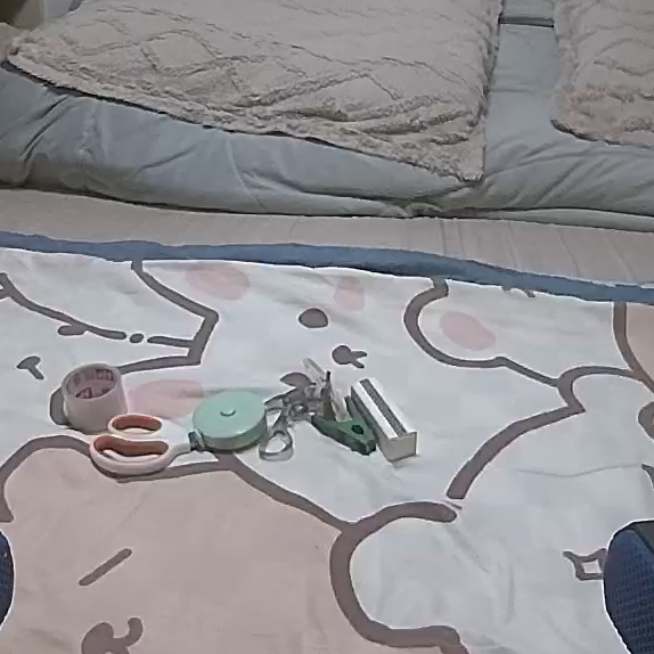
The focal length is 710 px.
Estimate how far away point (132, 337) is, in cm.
57.2
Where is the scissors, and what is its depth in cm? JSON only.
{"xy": [137, 448], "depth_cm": 44.8}
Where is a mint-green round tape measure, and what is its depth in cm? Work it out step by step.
Pixel: (233, 417)
Endpoints: (191, 420), (263, 420)
Size in pixels = 263 − 191 = 72 px
True size ≈ 4.9 cm
Depth = focal length × true size / size in pixels = 710 × 4.9 / 72 = 48.3 cm
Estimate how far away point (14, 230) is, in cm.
81.5
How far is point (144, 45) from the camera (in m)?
0.916
